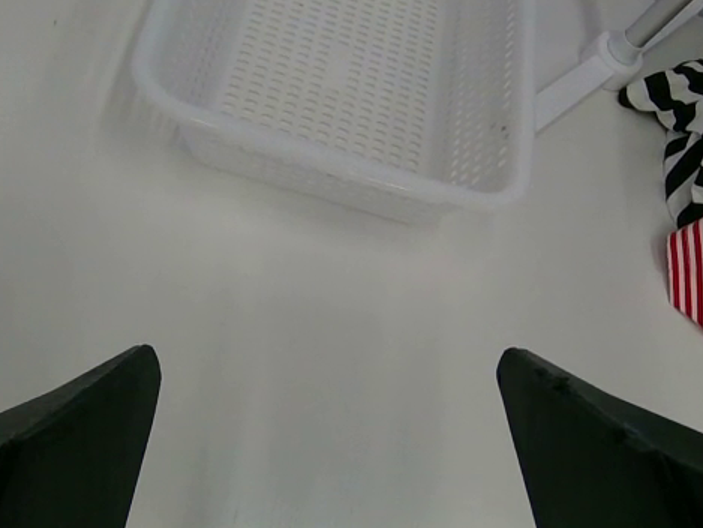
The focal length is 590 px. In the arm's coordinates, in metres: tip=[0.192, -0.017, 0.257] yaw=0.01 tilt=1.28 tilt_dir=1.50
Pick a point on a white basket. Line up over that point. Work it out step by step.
White basket: pixel (344, 63)
Spot straight below the gripper: (233, 466)
Error right in the picture ≈ 0.068 m
Error up in the picture ≈ 0.342 m
Picture right, in the arm's axes = (cos(yaw), sin(yaw)) = (cos(0.01), sin(0.01)) = (1.000, 0.010)
Picture up, in the arm's axes = (-sin(yaw), cos(yaw)) = (-0.010, 1.000)
Move = error right * picture right + error up * picture up = 0.068 * (1.000, 0.010) + 0.342 * (-0.010, 1.000) = (0.065, 0.343) m
New position = tip + move = (0.192, -0.017) + (0.065, 0.343) = (0.257, 0.326) m
Length of the move = sqrt(0.065^2 + 0.343^2) = 0.349 m
Lined up before moving (within 0.02 m)? 0.349 >= 0.02, so no
